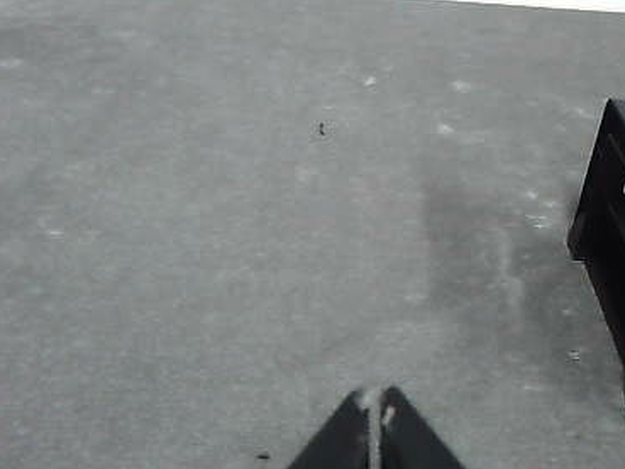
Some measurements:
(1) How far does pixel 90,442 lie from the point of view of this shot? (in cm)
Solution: It's 26.4 centimetres away.
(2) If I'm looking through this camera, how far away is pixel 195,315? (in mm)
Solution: The camera is 318 millimetres from pixel 195,315.
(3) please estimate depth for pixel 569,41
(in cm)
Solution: 60.7 centimetres from the camera.
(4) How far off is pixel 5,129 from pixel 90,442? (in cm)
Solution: Around 24.5 centimetres.
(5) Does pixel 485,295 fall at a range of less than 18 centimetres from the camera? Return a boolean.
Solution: false
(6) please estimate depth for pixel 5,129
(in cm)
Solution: 44.8 centimetres.
